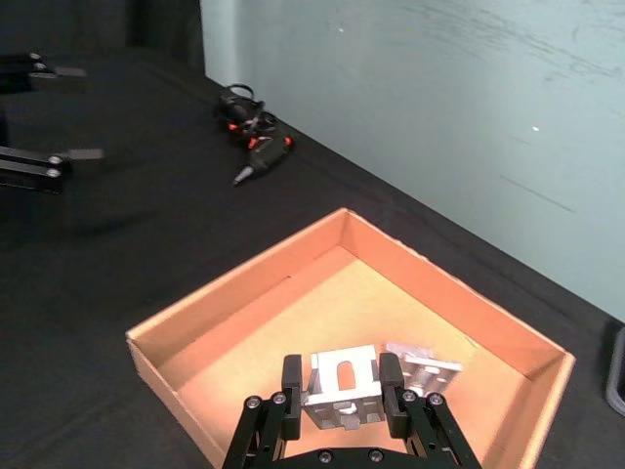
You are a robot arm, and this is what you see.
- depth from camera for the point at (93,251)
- Estimated at 30.7 cm.
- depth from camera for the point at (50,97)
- Estimated at 49.0 cm.
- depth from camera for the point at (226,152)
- Estimated at 45.2 cm.
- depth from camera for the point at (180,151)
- Estimated at 43.8 cm.
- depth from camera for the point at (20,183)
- Estimated at 23.1 cm.
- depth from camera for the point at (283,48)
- Estimated at 85.6 cm.
